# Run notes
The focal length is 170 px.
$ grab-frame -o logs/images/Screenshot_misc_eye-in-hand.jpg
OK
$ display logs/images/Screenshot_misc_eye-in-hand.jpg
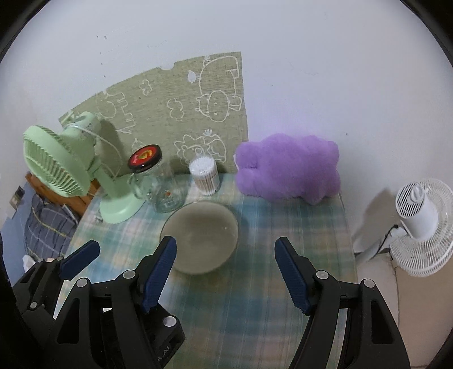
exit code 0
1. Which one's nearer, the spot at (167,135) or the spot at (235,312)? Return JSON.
{"value": "spot at (235,312)"}
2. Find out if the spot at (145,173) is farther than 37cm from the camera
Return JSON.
{"value": false}
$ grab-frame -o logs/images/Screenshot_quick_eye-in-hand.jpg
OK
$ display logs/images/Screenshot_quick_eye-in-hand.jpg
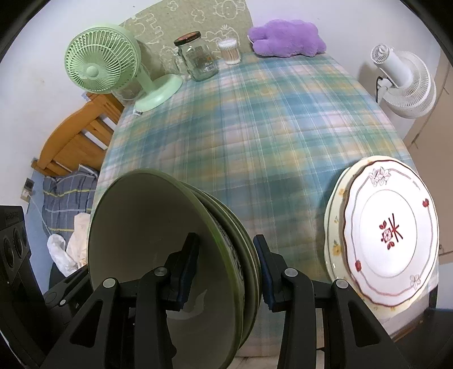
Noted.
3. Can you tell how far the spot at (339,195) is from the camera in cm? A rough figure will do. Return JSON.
{"value_cm": 16}
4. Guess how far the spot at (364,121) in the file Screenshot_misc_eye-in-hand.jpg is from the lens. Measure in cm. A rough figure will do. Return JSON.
{"value_cm": 26}
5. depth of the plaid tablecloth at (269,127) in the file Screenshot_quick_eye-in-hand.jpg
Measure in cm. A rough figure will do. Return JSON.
{"value_cm": 28}
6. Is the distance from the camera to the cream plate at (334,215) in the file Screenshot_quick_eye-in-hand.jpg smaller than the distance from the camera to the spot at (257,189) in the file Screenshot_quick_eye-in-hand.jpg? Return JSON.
{"value": true}
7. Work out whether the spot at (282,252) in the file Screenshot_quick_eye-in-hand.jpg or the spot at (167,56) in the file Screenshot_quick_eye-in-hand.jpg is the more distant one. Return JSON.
{"value": "spot at (167,56) in the file Screenshot_quick_eye-in-hand.jpg"}
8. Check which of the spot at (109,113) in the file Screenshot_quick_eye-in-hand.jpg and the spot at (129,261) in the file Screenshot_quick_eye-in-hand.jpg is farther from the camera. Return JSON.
{"value": "spot at (109,113) in the file Screenshot_quick_eye-in-hand.jpg"}
